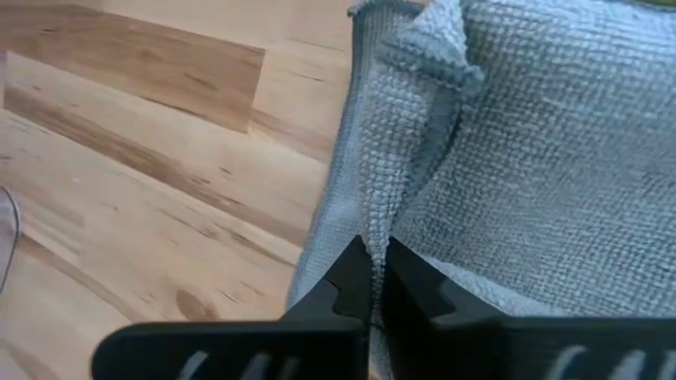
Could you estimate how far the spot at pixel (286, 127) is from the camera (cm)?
17
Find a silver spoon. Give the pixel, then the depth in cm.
no silver spoon visible
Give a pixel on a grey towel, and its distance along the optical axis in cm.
(528, 168), 12 centimetres
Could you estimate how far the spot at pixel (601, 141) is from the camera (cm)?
11
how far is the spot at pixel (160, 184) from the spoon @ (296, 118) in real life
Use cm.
no spoon in this image
